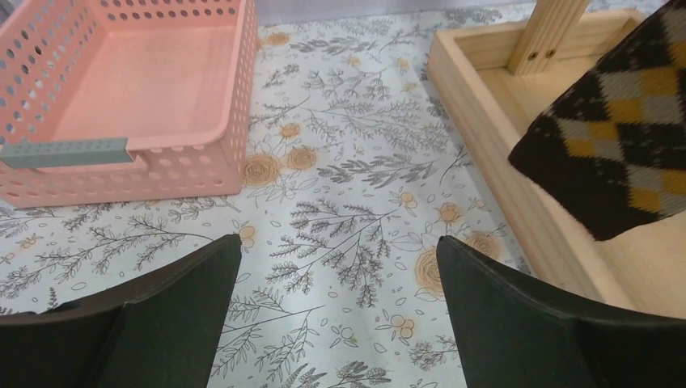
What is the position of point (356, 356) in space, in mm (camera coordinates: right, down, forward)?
(8, 107, 232)

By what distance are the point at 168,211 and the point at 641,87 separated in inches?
12.49

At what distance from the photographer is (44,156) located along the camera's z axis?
0.741 ft

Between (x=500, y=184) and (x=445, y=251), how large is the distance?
0.178m

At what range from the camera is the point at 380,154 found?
1.090ft

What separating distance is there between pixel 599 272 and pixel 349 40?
36.9cm

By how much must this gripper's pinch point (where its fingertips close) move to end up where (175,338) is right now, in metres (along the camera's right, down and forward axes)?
(-0.043, 0.019, -0.058)

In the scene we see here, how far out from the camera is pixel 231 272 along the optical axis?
0.138 metres

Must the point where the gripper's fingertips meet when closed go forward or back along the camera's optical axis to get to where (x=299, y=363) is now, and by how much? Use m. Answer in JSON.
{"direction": "forward", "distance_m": 0.080}

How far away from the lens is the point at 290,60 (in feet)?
1.364

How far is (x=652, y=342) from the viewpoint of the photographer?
0.047 meters

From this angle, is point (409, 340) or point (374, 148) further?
point (374, 148)

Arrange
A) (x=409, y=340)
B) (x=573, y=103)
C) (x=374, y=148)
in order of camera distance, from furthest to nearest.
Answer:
(x=374, y=148) > (x=409, y=340) > (x=573, y=103)

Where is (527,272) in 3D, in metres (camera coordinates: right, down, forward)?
(0.142, 0.058, 0.269)

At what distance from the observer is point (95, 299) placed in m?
0.081

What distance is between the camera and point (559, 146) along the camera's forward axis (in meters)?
0.178

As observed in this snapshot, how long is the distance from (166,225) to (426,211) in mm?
219

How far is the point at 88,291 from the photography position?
0.836 feet

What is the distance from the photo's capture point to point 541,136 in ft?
0.594

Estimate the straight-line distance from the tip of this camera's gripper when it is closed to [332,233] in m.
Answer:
0.136

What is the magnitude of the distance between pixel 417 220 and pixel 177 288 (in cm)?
22.6

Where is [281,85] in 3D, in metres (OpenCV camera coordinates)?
(-0.072, -0.126, 0.388)

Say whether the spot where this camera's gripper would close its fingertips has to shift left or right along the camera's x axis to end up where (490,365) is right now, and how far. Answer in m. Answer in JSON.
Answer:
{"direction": "right", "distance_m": 0.043}

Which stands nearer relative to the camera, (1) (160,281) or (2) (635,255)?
(1) (160,281)

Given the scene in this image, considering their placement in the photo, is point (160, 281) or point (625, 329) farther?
point (160, 281)

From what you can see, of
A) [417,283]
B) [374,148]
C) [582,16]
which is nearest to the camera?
[417,283]

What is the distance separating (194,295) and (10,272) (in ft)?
0.870
